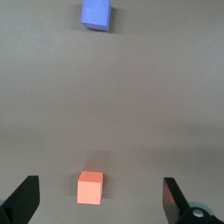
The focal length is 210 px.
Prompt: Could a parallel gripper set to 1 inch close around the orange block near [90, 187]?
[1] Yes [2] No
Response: [2] No

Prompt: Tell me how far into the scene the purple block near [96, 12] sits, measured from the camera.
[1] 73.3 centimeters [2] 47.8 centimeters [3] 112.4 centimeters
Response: [2] 47.8 centimeters

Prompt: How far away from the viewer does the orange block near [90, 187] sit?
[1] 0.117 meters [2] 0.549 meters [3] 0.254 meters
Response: [2] 0.549 meters

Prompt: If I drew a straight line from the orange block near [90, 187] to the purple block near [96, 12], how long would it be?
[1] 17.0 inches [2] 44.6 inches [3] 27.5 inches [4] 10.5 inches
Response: [1] 17.0 inches

